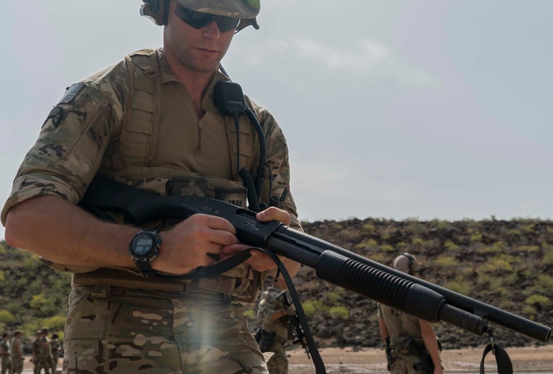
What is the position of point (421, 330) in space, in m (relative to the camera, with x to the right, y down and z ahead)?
(1.77, 1.74, 8.00)

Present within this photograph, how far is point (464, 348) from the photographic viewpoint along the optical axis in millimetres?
22260

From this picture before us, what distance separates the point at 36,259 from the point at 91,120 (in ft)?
137

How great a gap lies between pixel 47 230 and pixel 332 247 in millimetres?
1021

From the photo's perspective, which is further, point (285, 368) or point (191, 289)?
point (285, 368)

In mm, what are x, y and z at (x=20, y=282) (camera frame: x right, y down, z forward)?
(-14220, 5311, 37246)

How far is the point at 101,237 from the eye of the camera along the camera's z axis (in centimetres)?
230

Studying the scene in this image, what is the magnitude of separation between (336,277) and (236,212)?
0.51 m

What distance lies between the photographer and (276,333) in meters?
9.95

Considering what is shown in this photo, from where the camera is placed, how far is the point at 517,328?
199 cm

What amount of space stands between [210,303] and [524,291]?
2980cm

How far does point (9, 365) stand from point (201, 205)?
1777 centimetres

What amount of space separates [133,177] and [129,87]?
0.37m

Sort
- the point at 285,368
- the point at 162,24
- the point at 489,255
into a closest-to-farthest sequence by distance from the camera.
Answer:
1. the point at 162,24
2. the point at 285,368
3. the point at 489,255

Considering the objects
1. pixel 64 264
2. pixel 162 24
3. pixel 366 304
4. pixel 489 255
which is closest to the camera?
pixel 64 264

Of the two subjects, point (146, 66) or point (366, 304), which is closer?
point (146, 66)

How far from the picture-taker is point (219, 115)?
2974 millimetres

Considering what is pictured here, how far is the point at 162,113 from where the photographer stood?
2777 millimetres

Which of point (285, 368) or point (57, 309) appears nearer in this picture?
point (285, 368)

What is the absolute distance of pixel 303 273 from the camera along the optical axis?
34.0 m

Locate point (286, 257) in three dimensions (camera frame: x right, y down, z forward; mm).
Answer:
(39, 277, 2581)

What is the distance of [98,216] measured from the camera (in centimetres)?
265

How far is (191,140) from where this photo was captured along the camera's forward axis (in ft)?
9.29
